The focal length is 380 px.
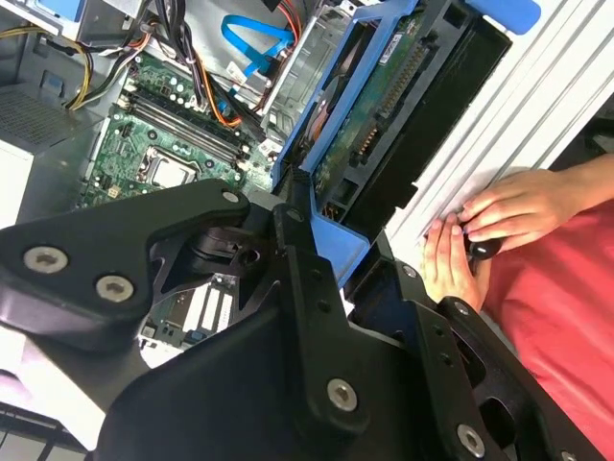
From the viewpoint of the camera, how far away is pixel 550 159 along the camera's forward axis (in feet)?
1.74

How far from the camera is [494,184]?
523mm

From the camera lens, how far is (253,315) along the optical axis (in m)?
0.09

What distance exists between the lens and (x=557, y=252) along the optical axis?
2.075 ft

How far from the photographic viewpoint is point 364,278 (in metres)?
0.14

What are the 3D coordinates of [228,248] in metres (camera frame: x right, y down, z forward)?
(-0.023, 0.006, 0.113)

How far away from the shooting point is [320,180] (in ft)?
0.51

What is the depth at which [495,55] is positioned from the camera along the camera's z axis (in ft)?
0.36

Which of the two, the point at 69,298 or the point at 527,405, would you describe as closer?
the point at 69,298

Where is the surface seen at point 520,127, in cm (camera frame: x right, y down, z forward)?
(28.9, -13.5, 50.7)

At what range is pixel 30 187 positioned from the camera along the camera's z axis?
0.35 metres

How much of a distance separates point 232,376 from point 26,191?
0.37 metres

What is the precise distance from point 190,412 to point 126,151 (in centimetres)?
47.5

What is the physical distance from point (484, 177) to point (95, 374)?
1.846 ft

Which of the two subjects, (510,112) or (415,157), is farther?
(510,112)

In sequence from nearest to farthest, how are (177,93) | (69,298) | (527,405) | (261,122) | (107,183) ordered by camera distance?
1. (69,298)
2. (527,405)
3. (261,122)
4. (177,93)
5. (107,183)

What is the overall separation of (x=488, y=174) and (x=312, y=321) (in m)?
0.53

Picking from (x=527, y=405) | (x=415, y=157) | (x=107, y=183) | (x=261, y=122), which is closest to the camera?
(x=527, y=405)

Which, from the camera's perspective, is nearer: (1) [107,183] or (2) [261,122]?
(2) [261,122]

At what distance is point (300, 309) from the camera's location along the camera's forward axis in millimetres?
80

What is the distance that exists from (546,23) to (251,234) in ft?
1.70

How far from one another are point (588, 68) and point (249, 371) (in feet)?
1.96

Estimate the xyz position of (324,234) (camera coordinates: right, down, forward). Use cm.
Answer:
(0.7, 0.2, 13.4)
